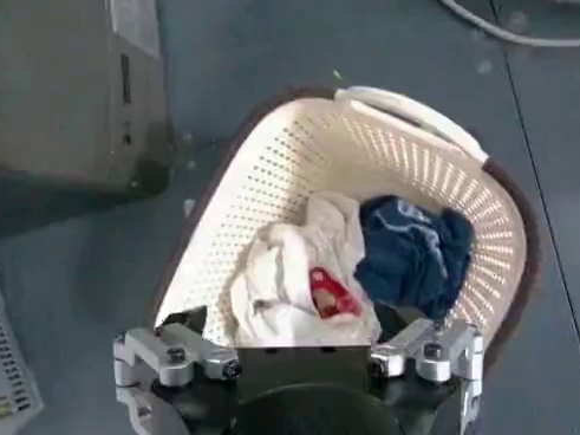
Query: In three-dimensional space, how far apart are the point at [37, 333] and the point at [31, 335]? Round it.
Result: 1 centimeter
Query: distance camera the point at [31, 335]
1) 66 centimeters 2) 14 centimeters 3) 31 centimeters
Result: 1
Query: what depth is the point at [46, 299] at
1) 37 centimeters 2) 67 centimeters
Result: 2
